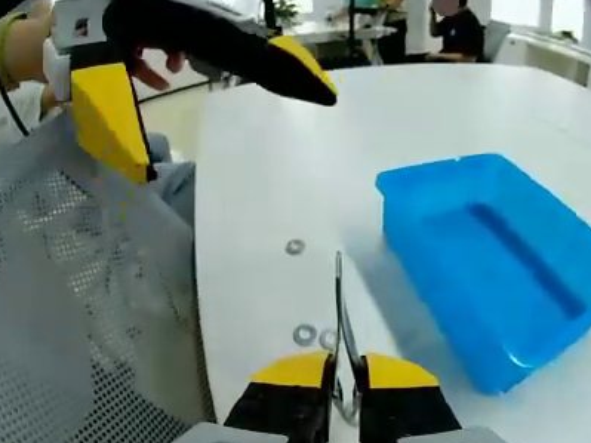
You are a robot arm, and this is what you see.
Please report the distance between the lens and the washers seen at 305,337. Measure in mm. Tell me briefly. -> Looks like 185 mm.
Please report the distance between the lens and point 234,245. Measure in mm. Tell me briefly. -> Looks like 261 mm.
Please report the distance between the lens and point 394,14. Measure in mm. Tell me briefly. -> Looks like 1961 mm.
Please report the distance between the lens and the blue container seen at 504,254. Measure in mm. Tell me briefly. -> Looks like 203 mm.
